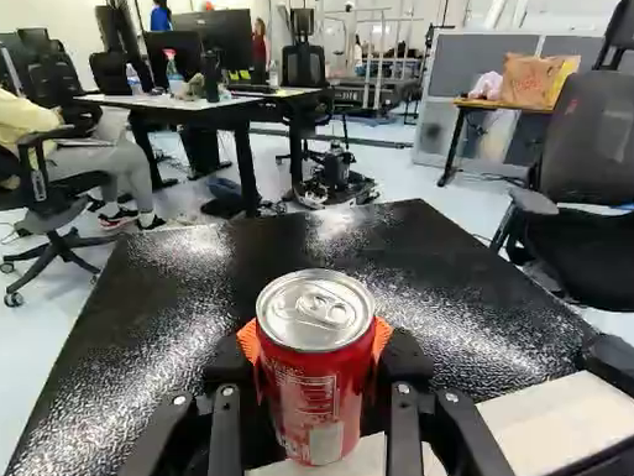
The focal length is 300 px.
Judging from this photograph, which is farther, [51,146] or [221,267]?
[51,146]

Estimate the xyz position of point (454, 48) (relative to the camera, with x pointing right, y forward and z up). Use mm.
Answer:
(1224, 2809, 1677)

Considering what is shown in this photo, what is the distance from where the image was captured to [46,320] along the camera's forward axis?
135.0 cm

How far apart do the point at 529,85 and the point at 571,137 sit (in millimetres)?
1525

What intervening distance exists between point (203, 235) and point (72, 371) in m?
0.215

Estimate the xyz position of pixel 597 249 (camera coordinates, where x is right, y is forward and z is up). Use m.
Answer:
(0.976, 1.016, -0.039)

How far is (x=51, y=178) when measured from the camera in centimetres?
134.5

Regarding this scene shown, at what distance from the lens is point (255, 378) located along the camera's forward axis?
5.15 inches

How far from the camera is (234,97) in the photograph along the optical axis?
1812 millimetres

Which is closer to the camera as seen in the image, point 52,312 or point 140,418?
point 140,418

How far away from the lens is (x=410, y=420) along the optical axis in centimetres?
10.7

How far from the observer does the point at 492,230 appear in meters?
2.132

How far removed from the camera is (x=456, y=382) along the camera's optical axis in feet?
0.695

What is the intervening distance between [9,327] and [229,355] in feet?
6.146

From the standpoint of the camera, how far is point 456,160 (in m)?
3.196

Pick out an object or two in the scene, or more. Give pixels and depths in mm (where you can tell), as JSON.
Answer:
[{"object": "desk", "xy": [203, 105]}, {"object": "pale strip", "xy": [572, 425], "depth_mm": 183}, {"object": "red can", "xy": [318, 387], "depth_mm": 119}]

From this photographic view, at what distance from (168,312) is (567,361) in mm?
349

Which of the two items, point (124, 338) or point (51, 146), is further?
point (51, 146)
